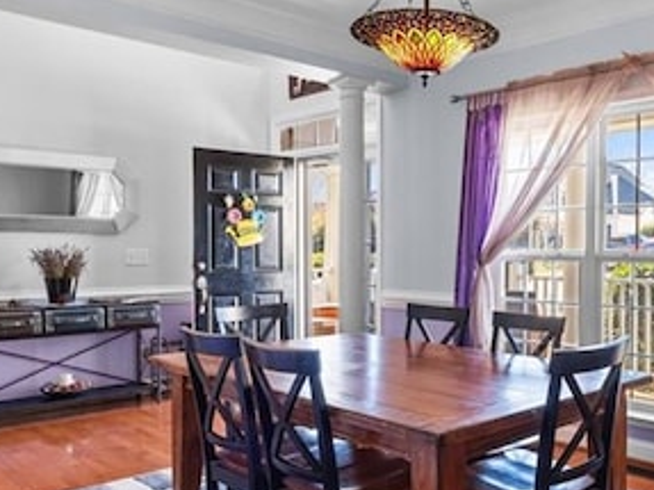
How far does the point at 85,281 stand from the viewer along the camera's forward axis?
5872mm

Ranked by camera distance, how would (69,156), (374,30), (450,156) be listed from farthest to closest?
(69,156)
(450,156)
(374,30)

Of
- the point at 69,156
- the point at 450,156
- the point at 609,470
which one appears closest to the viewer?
the point at 609,470

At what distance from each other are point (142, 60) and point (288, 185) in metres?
1.53

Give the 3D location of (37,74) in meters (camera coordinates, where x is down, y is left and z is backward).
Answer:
(-1.21, 2.00, -5.73)

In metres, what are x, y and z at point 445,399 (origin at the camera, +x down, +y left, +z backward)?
(0.49, -0.37, -2.14)

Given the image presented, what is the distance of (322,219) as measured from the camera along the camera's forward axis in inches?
311

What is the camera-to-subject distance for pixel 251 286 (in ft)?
21.3

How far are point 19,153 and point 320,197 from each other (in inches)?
119

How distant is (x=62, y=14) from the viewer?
3.85 m

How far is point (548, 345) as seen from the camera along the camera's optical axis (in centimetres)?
309

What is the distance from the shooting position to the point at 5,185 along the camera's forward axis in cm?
558

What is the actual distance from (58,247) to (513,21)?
12.2 ft

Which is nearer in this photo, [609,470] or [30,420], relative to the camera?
[609,470]

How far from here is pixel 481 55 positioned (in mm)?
4470

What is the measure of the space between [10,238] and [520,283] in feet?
12.0

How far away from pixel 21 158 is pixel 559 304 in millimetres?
3892

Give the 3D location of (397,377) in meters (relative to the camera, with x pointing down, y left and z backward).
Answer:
(0.48, -0.26, -2.53)

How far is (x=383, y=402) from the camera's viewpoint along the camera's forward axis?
7.01ft

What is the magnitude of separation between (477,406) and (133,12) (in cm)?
288

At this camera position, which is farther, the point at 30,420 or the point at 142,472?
the point at 30,420

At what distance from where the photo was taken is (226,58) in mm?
4493

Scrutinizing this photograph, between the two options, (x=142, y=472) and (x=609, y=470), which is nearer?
(x=609, y=470)
